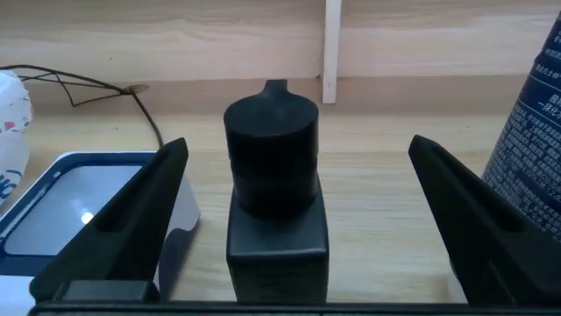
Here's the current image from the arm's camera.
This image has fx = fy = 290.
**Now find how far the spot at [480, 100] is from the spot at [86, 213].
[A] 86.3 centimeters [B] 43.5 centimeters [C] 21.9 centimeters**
[B] 43.5 centimeters

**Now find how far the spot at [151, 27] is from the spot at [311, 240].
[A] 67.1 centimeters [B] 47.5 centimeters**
[B] 47.5 centimeters

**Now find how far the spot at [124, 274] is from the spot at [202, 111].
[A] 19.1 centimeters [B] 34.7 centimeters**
[B] 34.7 centimeters

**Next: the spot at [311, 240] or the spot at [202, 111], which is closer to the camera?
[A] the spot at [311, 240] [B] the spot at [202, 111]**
[A] the spot at [311, 240]

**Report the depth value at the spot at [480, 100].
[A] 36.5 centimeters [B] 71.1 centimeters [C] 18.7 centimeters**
[A] 36.5 centimeters

